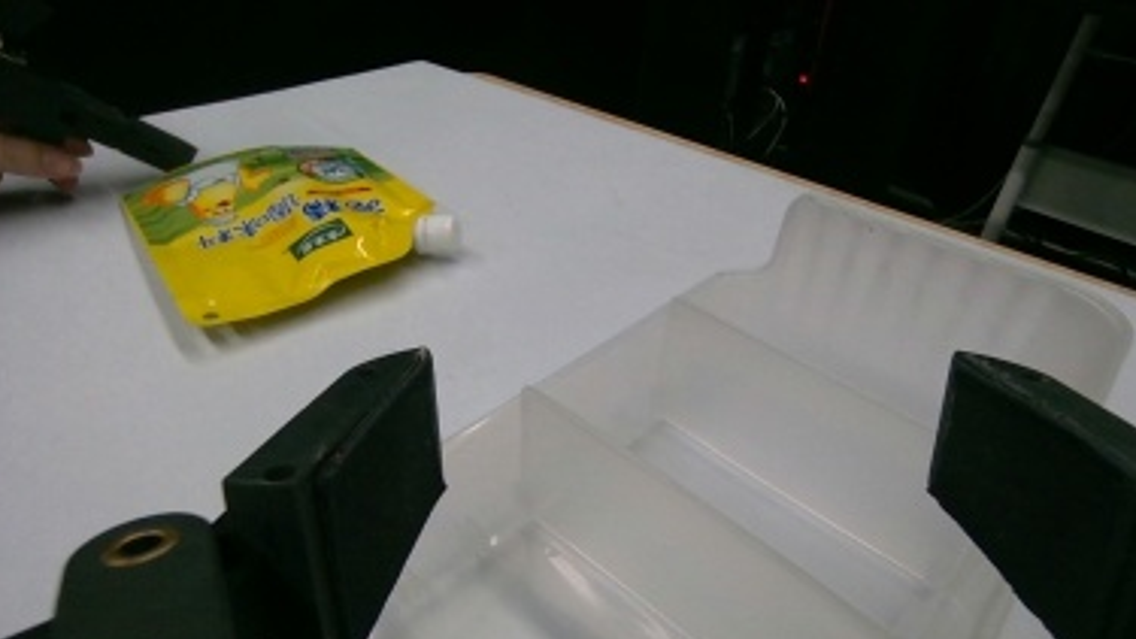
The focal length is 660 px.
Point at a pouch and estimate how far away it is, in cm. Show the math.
Pixel: (274, 228)
Edges: (156, 271), (392, 176)
Size in pixels = sqrt((392 - 156)**2 + (271 - 176)**2) = 254 px
True size ~ 14.1 cm
Distance from the camera = focal length * true size / size in pixels = 660 * 14.1 / 254 = 36.6 cm
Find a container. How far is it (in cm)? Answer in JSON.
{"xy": [834, 455], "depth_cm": 22.9}
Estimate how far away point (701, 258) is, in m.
0.395
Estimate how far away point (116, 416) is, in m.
0.268
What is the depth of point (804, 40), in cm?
179.4
